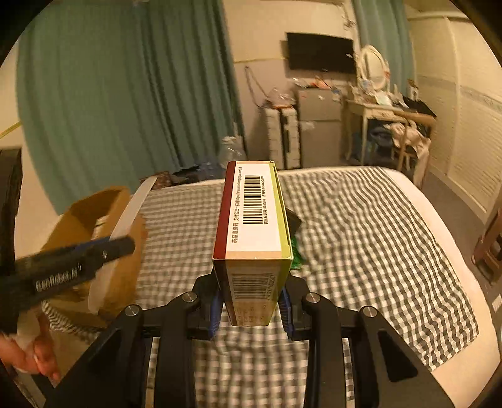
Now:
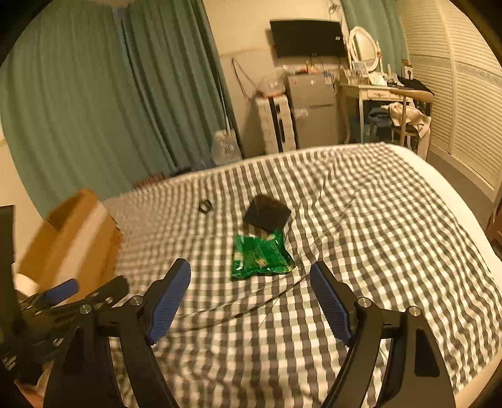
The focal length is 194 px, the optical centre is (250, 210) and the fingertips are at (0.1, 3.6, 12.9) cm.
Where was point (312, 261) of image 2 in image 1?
[319, 261]
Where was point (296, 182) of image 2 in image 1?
[307, 198]
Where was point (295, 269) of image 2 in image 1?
[305, 266]
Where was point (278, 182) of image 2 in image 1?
[291, 197]
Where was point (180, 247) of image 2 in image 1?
[209, 245]
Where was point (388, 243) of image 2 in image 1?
[375, 252]
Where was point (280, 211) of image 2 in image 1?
[293, 220]
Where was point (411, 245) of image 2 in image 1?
[393, 255]
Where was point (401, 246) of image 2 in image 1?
[385, 255]
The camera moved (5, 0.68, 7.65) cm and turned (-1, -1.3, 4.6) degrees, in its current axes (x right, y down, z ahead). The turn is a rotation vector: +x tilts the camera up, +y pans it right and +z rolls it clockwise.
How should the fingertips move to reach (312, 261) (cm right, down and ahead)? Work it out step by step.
Same point in image 1: (319, 261)
Lens distortion: too large to triangulate
Estimated depth ≈ 23.8 cm
Right of the camera ≈ 8.1 cm
Down from the camera ≈ 6.8 cm
Offset = (right, down, depth) - fingertips = (8.1, 6.8, 23.8) - (0.1, 3.6, 12.9) = (8.0, 3.2, 10.9) cm
Between the fingers? no
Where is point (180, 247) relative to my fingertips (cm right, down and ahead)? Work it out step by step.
Same point in image 1: (209, 245)
Lens distortion: too large to triangulate
Estimated depth ≈ 31.2 cm
Right of the camera ≈ -12.0 cm
Down from the camera ≈ 6.4 cm
Offset = (right, down, depth) - fingertips = (-12.0, 6.4, 31.2) - (0.1, 3.6, 12.9) = (-12.1, 2.8, 18.3) cm
Between the fingers? no
